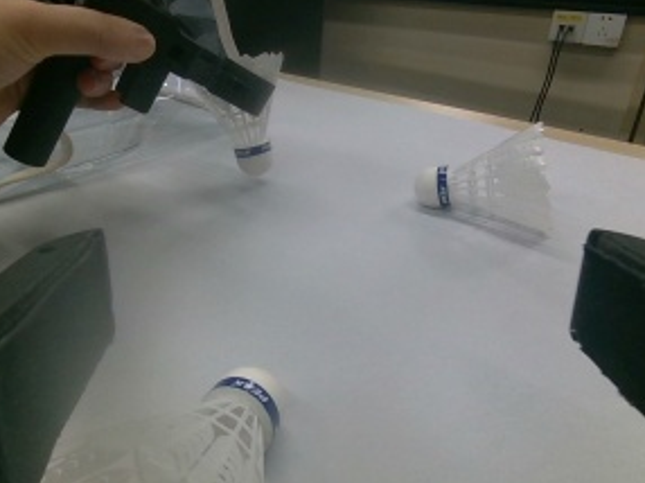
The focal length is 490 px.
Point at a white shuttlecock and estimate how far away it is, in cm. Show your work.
Pixel: (495, 188)
Endpoints: (418, 178), (544, 178)
Span in pixels = 544 - 418 = 126 px
Physical span ≈ 7.4 cm
Depth = focal length · physical span / span in pixels = 490 · 7.4 / 126 = 28.8 cm
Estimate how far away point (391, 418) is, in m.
0.175
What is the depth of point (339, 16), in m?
1.804
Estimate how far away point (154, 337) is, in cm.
21.2
